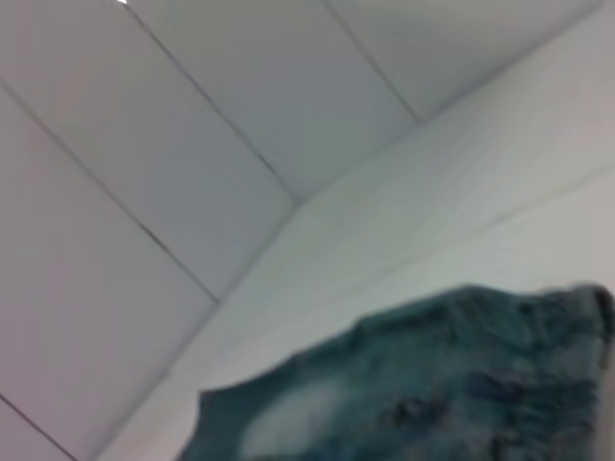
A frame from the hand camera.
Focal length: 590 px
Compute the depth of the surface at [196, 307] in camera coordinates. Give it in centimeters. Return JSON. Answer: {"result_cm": 117.2}
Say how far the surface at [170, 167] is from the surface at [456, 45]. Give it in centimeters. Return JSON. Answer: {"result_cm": 61.8}
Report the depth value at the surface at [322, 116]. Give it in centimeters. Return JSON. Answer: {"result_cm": 131.4}
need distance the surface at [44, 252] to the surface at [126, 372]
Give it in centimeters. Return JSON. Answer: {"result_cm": 25.0}
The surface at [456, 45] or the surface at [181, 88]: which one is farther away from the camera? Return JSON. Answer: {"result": "surface at [181, 88]"}
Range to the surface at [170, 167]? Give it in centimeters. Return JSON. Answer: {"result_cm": 124.7}
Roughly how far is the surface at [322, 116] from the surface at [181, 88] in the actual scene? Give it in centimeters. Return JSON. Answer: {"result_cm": 32.6}
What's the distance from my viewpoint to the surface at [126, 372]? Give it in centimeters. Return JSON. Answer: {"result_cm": 104.2}
